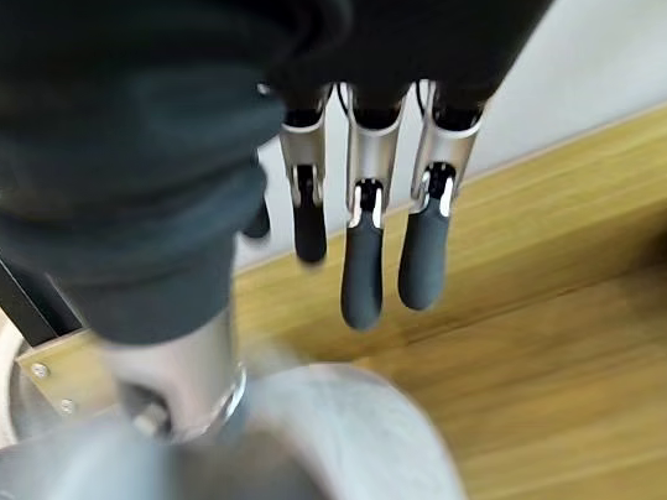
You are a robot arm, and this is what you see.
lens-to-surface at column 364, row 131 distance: 0.130 m
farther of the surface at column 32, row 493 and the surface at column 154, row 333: the surface at column 32, row 493
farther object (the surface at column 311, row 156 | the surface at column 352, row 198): the surface at column 352, row 198
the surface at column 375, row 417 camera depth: 0.096 m
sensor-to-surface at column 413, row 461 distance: 0.088 m
